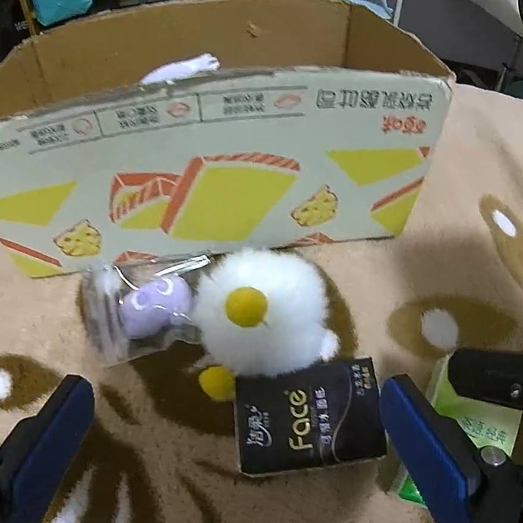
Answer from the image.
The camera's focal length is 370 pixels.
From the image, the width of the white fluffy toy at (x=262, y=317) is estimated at 57 mm.
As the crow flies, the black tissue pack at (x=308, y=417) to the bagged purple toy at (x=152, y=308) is 95 mm.
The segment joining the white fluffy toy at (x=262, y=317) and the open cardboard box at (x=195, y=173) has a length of 70 mm.
